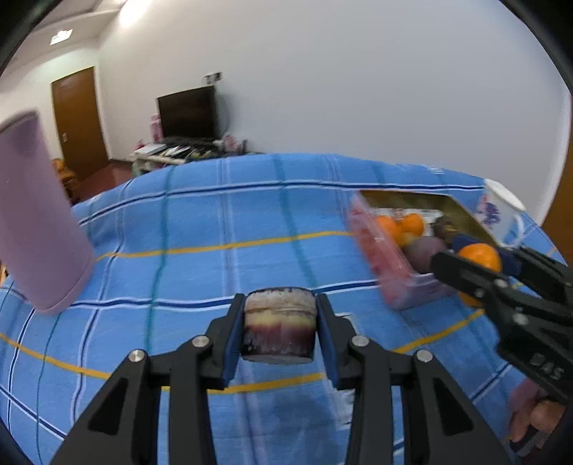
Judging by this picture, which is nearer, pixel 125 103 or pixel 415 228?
pixel 415 228

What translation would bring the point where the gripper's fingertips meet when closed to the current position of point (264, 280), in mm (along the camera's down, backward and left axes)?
(0, -82, 16)

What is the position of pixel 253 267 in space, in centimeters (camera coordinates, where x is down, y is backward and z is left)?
(2.3, -22.6, 2.9)

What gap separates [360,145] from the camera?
1153 mm

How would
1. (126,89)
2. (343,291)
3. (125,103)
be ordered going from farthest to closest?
1. (125,103)
2. (126,89)
3. (343,291)

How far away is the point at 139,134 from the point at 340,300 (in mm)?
3094

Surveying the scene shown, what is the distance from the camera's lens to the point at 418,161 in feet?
3.339

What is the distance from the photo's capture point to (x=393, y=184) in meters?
0.307

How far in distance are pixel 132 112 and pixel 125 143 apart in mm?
631

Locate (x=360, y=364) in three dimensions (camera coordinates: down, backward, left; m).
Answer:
(0.044, -0.069, -0.030)

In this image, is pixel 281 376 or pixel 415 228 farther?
pixel 415 228

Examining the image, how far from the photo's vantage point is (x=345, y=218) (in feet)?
0.951

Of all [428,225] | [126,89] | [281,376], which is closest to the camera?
[281,376]

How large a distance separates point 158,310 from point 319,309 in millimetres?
155

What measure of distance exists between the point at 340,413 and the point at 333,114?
54.16 inches

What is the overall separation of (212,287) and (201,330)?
1.84 inches

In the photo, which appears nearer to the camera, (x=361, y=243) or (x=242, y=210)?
(x=361, y=243)

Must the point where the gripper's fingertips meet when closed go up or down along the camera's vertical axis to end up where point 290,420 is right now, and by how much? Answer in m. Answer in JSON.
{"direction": "down", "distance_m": 0.085}

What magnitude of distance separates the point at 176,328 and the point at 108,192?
26.0 cm

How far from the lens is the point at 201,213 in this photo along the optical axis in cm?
25.9

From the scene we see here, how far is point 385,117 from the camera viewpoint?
38.50 inches

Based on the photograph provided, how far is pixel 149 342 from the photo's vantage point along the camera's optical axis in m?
0.151

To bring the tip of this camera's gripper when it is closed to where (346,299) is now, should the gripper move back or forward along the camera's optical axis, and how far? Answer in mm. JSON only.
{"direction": "forward", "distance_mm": 64}

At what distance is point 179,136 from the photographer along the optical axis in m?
1.625

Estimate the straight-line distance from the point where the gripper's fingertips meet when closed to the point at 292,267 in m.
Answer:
0.097

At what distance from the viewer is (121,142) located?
2467mm

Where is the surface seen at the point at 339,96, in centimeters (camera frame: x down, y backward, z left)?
(-86.5, -103.1, -34.1)
